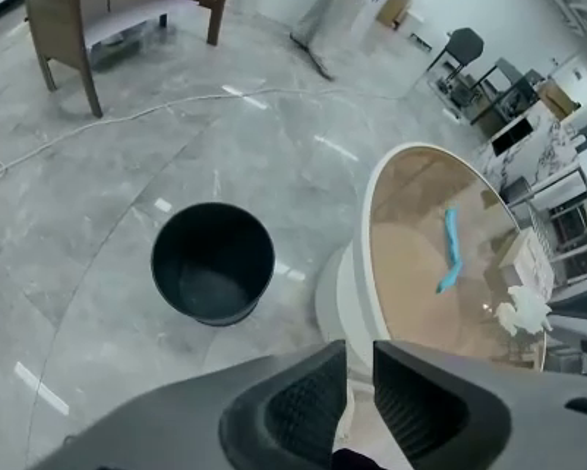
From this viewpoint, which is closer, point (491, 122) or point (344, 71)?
point (344, 71)

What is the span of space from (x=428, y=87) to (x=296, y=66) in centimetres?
174.9

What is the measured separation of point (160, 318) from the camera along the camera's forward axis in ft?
1.739

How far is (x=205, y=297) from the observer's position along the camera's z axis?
1.855 feet

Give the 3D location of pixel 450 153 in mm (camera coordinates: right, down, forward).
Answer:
(349, -195, 403)

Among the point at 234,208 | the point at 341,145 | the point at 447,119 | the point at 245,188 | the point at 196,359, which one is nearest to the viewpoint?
the point at 234,208

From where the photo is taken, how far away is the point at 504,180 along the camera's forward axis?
137.9cm

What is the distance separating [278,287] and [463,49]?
129.24 inches

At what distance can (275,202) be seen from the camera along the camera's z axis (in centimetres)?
74.9

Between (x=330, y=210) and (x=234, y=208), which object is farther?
(x=330, y=210)

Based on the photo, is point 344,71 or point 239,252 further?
point 344,71

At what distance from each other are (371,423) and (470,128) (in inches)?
114.44

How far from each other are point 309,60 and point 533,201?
7.084ft

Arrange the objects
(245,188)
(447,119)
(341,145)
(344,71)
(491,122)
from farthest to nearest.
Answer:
(491,122) → (447,119) → (344,71) → (341,145) → (245,188)

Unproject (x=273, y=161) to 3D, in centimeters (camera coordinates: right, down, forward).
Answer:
(-8.1, -26.8, 81.1)

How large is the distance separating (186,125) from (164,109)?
0.429ft

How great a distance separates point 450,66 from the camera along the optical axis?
2951 mm

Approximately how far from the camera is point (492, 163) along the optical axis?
1391 millimetres

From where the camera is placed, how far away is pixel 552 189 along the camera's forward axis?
3.330 ft

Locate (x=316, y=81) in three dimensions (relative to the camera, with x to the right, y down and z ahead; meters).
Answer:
(0.093, -0.891, 1.136)

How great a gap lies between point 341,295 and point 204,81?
3.441ft

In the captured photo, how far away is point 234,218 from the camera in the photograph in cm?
46.7

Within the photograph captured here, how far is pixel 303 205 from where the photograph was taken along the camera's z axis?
77.5cm
